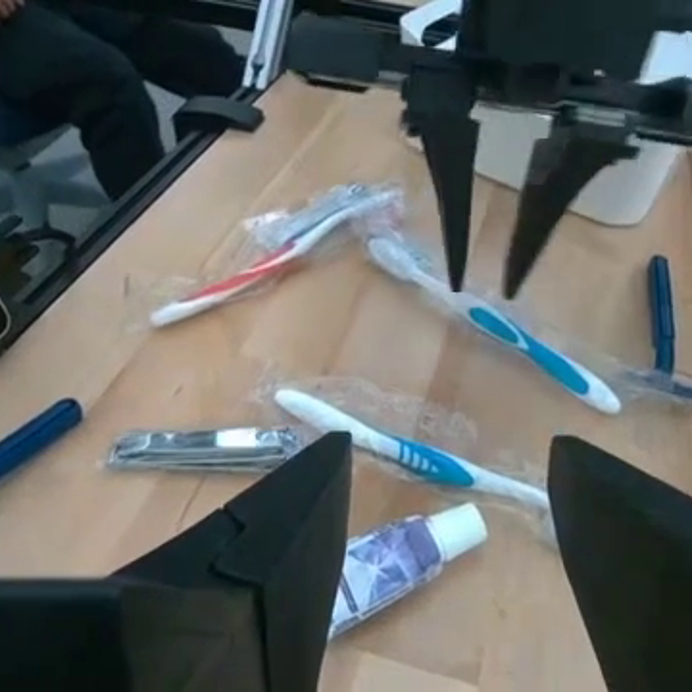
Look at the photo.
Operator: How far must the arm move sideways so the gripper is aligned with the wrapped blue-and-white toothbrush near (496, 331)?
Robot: 3.6 centimeters right
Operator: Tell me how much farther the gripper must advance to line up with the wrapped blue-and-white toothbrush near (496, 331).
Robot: Around 20.6 centimeters
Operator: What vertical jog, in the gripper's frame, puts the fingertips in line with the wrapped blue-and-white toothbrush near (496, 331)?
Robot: 4.7 centimeters down
